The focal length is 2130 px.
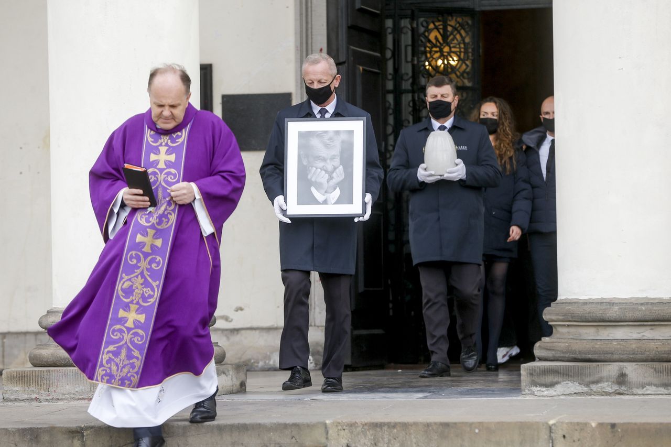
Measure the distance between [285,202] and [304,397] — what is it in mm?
1284

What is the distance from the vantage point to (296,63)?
646 inches

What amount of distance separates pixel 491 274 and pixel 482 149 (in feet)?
5.38

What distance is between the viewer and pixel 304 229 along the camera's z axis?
41.4ft

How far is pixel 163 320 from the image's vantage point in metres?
9.81

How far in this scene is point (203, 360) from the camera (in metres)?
10.0

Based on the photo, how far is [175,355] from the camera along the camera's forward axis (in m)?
9.89

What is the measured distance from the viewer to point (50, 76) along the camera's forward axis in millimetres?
12598

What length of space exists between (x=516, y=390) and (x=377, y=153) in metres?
1.70

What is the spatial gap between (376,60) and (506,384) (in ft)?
14.0

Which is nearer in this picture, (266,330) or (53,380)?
(53,380)

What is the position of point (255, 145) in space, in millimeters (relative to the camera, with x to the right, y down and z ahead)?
(-618, -603, 16446)

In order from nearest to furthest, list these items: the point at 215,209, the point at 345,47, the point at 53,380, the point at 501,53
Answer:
the point at 215,209 → the point at 53,380 → the point at 345,47 → the point at 501,53

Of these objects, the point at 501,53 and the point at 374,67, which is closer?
the point at 374,67

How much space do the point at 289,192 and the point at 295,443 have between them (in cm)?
297

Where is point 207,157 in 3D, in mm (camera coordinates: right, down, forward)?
(-621, -317, 10306)

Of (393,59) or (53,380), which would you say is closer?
(53,380)

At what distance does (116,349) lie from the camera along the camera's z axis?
9654 millimetres

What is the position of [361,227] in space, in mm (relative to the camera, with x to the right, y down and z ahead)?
(201, 32, 16126)

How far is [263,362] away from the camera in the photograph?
16349 millimetres

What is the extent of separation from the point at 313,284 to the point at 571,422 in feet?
23.5

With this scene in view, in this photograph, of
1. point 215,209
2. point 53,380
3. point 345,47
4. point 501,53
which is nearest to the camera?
point 215,209

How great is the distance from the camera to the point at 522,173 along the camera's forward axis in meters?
15.8
